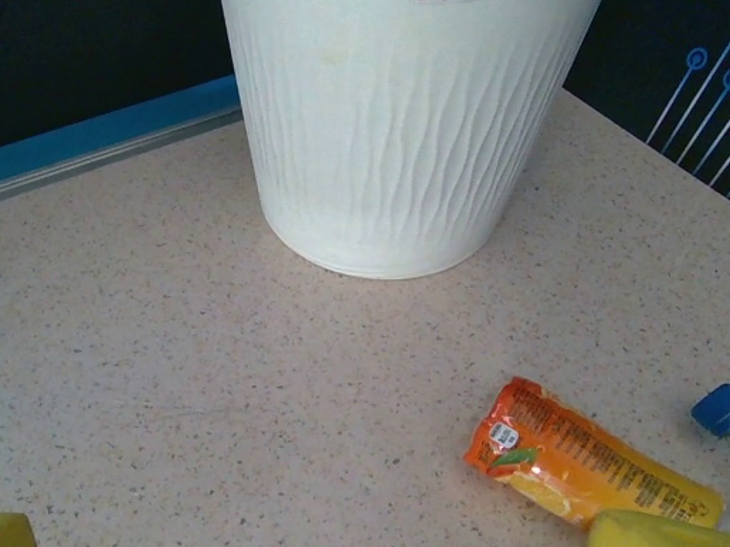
> Which way, left or right, would the orange-labelled bottle located at 583,464 travel in the picture if someone kicked it straight away from the blue-capped bottle located at 725,410?
left
> If the arm must approach the orange-labelled bottle located at 583,464 from the side without crossing over the blue-capped bottle located at 725,410 in the image, should it come from the right or left?
left
